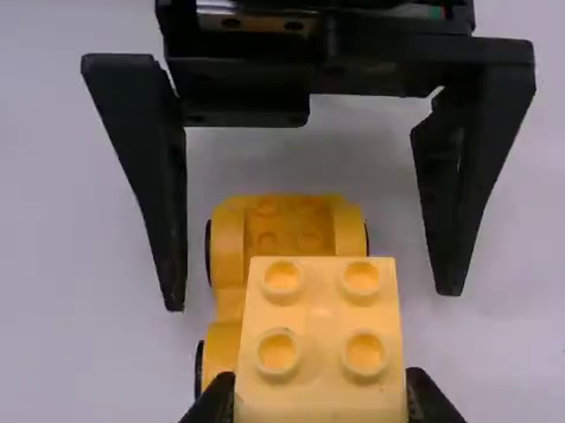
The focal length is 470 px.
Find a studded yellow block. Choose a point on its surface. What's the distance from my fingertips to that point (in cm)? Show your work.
Where the fingertips would meet: pixel (326, 397), depth ≈ 9.5 cm
Studded yellow block: pixel (319, 390), depth ≈ 8.4 cm
Ahead = object depth - fingertip depth = 8.4 - 9.5 = -1.1 cm
Right of the fingertips ≈ -0.1 cm
Down from the fingertips ≈ -0.5 cm
Distance = √(ahead² + right² + down²) = √((-1.1)² + (-0.1)² + (-0.5)²) = 1.2 cm
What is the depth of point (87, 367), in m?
0.17
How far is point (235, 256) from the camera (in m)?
0.16
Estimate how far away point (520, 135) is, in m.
0.25
